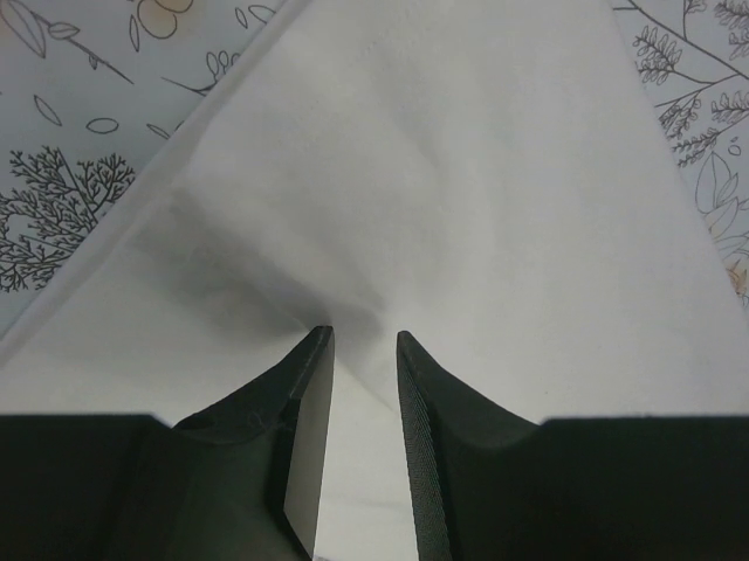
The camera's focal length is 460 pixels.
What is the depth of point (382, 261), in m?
0.155
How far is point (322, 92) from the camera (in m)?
0.123
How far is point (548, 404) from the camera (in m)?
0.218
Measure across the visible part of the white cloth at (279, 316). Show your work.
Actual size ~ 22.7 cm
Edges: (71, 409), (665, 145)
Apparent size = sqrt((665 - 71)**2 + (409 - 145)**2) = 650 px
